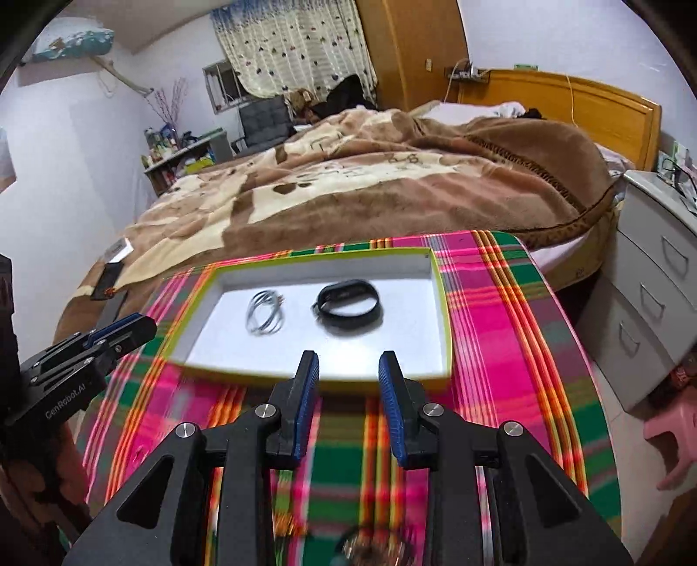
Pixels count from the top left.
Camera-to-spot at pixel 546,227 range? roughly 0.45 m
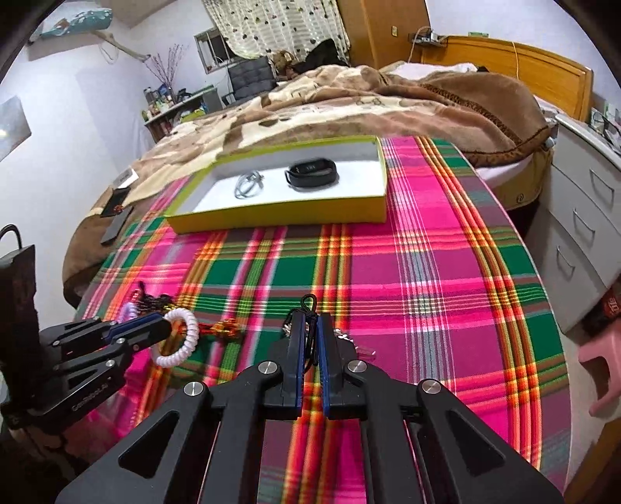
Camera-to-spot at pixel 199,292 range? roughly 0.22 m
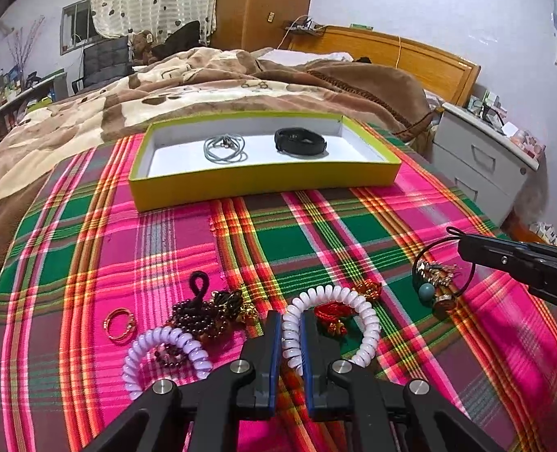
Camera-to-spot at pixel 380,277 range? roughly 0.17 m
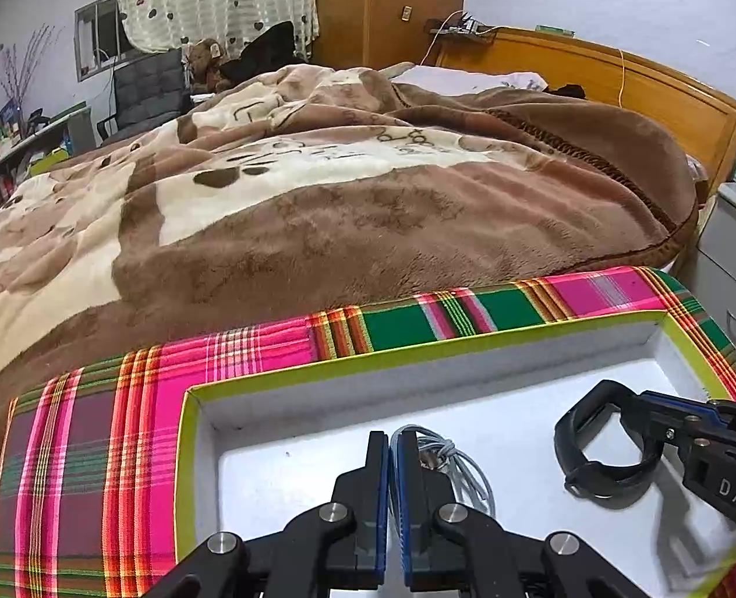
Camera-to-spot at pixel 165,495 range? roughly 0.13 m
